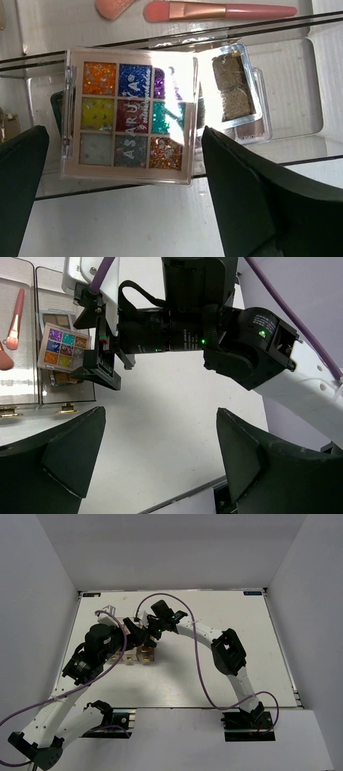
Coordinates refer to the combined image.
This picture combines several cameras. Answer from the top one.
Is the breadth of the multicolour palette located at (130, 115) smaller than 40 mm?
no
How much distance separates the camera from the brown palette located at (233, 93)?
Somewhere near 189 mm.
If I drew a straight line from the multicolour palette located at (130, 115) to the brown palette located at (233, 93), how long would it be?
Roughly 74 mm.
